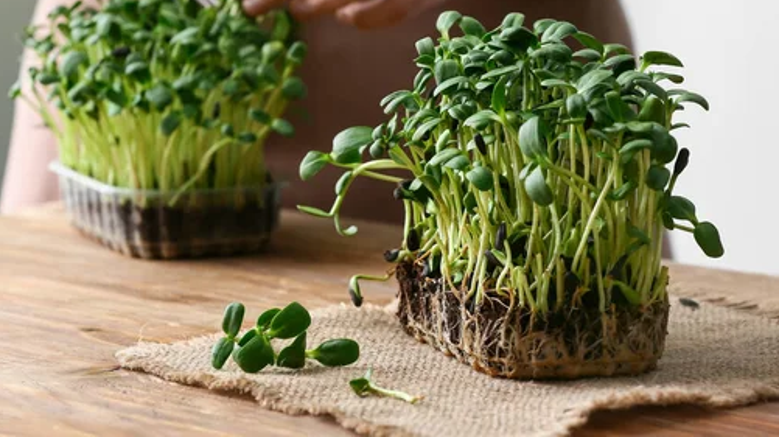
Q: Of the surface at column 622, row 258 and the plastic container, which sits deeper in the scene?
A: plastic container
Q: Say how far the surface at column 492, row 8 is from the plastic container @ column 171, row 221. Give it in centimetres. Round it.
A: 29
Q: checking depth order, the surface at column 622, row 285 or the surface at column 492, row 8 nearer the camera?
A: surface at column 622, row 285
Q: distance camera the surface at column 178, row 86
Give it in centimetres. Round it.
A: 93
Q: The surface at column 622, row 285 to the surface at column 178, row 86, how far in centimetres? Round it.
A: 30
